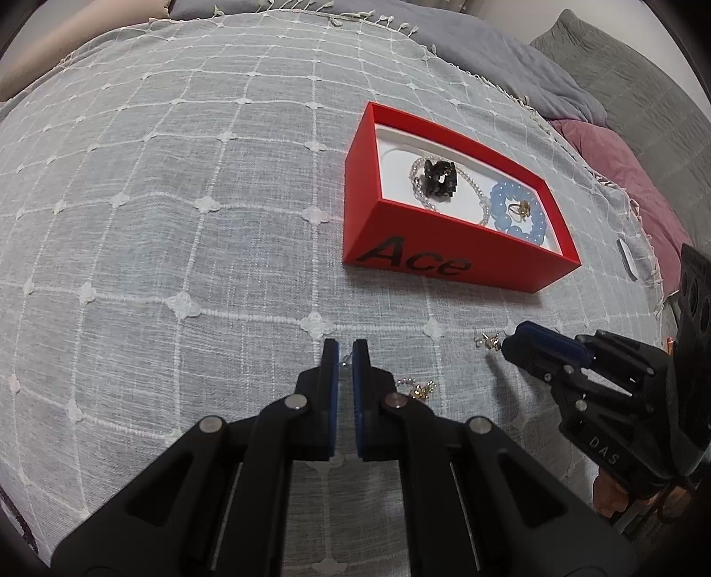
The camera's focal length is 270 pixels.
In the real scene, the spot at (183,79) and the spot at (175,239) are separated by 23.5 cm, point to point.
The 3D distance between the spot at (141,376) and the spot at (254,382) comes to 6.1 cm.
The distance between the lens and the spot at (175,239) is 13.7 cm.
Given the spot at (183,403) and the spot at (333,54), the farther one from the lens is the spot at (333,54).
